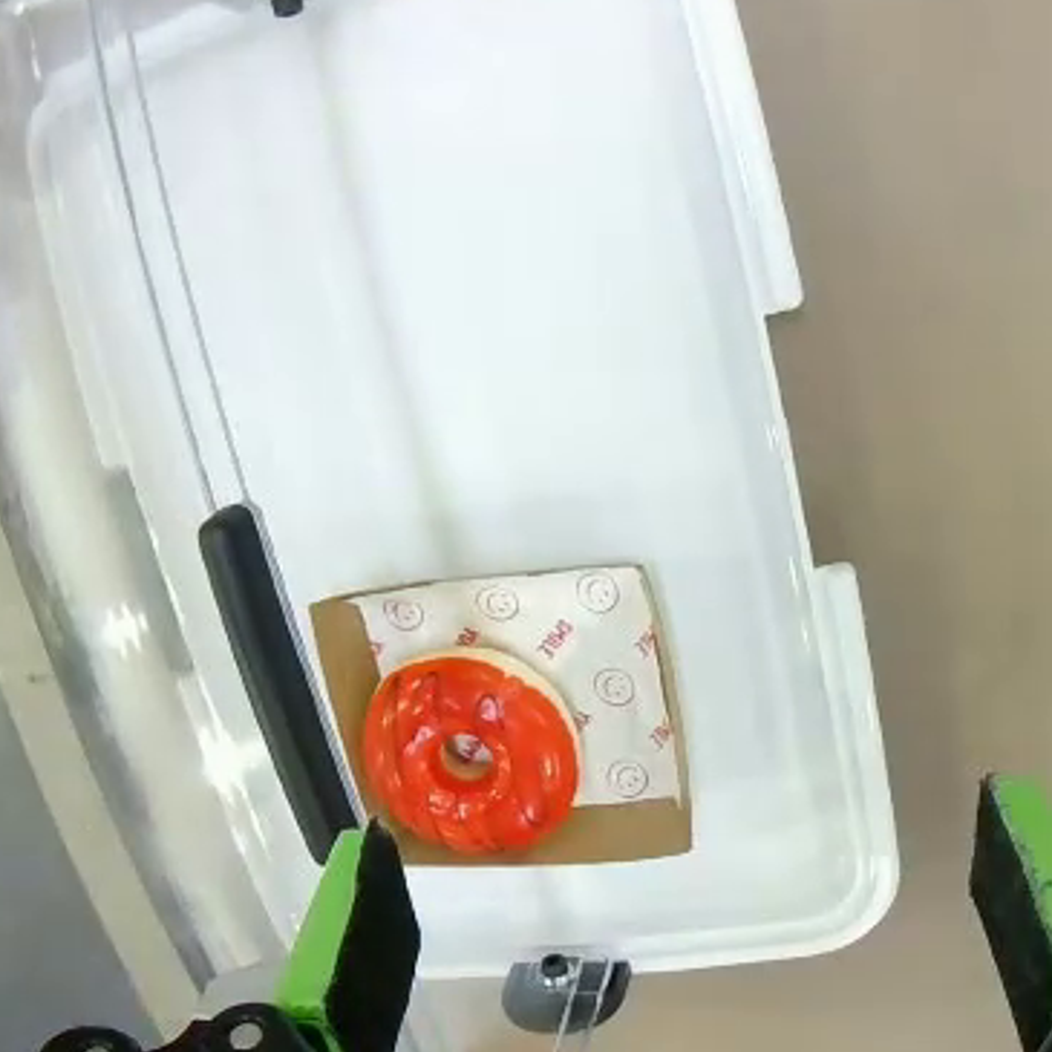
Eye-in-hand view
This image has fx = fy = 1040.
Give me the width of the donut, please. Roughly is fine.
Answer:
9 cm
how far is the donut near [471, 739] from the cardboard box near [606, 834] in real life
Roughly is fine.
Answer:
7 cm
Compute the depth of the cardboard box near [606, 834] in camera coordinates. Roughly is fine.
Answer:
44 cm
